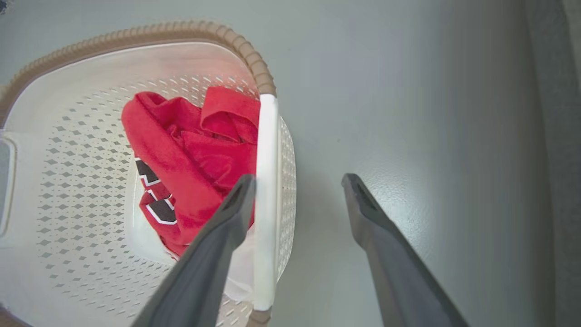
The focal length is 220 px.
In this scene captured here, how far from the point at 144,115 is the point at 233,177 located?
0.291ft

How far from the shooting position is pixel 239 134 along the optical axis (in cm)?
20.3

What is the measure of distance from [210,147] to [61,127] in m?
0.18

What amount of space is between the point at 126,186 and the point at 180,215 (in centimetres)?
15.9

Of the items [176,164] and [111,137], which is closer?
[176,164]

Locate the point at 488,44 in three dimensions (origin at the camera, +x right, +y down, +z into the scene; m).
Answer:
(0.185, -0.112, 0.202)

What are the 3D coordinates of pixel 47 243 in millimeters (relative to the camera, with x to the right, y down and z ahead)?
(-257, 84, 220)

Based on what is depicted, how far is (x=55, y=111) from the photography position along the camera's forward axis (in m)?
0.22

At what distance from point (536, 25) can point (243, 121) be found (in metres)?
0.23

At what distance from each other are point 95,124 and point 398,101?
338 millimetres

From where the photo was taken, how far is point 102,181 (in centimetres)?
27.6

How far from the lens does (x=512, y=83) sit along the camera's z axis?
178 mm

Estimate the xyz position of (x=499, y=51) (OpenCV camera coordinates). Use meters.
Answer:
(0.186, -0.100, 0.190)

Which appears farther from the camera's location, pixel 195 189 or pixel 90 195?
pixel 90 195

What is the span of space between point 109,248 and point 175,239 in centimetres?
13.7

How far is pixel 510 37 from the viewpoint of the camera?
17.7cm

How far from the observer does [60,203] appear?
0.784ft

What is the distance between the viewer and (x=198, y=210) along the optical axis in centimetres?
19.0

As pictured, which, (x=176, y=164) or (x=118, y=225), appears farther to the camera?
(x=118, y=225)

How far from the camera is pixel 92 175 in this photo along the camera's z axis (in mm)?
267

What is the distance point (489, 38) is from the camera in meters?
0.20
